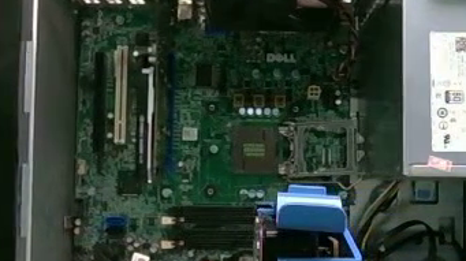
Looking at the processor chip @ x=256, y=157, how wide is it?
Answer: about 0.039 m
Estimate the distance between the camera and the processor chip @ x=256, y=157.
Answer: about 0.482 m
distance from camera to the motherboard?
Answer: about 0.484 m
